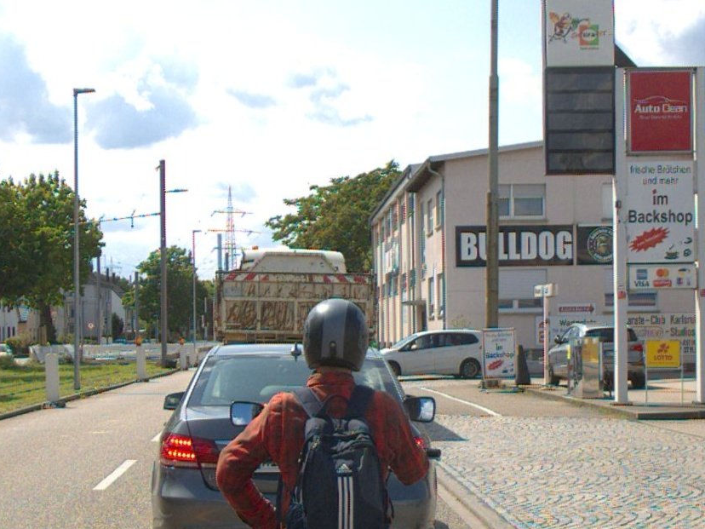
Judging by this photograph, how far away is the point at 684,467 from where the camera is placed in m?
15.0

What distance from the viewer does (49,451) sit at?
18.3m

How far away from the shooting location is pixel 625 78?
85.2 feet

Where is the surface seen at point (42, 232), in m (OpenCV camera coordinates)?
(-16.66, -1.65, 73.68)

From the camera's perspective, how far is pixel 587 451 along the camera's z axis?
17.2 metres

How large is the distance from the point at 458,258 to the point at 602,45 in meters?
24.3

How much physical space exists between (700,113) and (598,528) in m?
16.5

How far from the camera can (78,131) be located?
137 feet

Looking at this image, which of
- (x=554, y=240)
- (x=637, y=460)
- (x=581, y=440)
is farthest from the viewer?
(x=554, y=240)

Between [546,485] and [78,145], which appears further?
[78,145]

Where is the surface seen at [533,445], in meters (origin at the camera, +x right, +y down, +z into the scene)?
(2.40, 2.30, 18.21)

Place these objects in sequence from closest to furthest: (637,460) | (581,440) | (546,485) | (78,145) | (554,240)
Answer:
1. (546,485)
2. (637,460)
3. (581,440)
4. (78,145)
5. (554,240)

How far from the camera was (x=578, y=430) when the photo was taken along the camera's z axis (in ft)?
68.6

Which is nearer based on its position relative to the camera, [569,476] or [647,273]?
[569,476]

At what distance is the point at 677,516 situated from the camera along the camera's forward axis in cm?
1111

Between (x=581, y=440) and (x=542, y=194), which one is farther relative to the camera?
(x=542, y=194)

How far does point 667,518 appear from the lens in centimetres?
1114

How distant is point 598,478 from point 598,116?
12.8 metres

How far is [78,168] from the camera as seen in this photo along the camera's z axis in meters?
41.7

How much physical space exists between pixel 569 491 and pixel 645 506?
1.51 metres

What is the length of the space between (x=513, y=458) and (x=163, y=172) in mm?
55034

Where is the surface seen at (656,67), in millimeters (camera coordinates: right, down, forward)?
(5681, -3478, 25995)

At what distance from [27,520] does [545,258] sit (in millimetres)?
39842
